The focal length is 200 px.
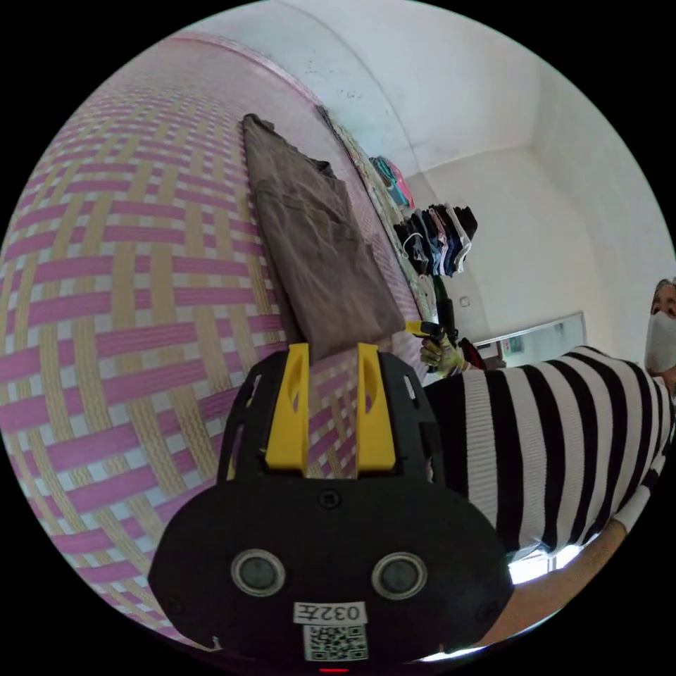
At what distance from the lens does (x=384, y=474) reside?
60 millimetres

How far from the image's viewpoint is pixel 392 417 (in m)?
0.076

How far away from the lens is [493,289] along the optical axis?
1609 mm

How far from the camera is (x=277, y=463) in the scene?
6.0 centimetres

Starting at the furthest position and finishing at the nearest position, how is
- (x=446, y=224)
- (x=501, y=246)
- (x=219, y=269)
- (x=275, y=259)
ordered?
(x=501, y=246)
(x=446, y=224)
(x=275, y=259)
(x=219, y=269)

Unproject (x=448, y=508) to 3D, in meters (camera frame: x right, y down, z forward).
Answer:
(0.032, 0.048, 0.040)

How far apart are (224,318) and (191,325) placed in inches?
0.99

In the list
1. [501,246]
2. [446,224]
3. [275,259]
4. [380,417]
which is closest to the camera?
[380,417]

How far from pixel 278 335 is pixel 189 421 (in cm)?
9.4

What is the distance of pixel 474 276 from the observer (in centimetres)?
168.9

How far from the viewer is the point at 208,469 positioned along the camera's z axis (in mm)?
85

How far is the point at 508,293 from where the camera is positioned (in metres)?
1.524

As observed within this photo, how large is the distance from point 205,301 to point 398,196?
2.119m

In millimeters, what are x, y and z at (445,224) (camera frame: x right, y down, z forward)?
(491, -558, 751)

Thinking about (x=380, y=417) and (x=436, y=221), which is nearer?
(x=380, y=417)

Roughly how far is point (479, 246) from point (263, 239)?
2.240 metres

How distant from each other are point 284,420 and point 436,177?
261.4 centimetres

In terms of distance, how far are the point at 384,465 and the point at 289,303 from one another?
15.1cm

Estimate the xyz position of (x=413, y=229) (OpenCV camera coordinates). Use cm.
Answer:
(35.2, -54.5, 82.1)

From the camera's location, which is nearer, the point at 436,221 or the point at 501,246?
the point at 436,221

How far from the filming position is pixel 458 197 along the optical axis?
5.022 ft

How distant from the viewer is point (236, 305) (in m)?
0.130

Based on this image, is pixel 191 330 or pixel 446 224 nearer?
pixel 191 330
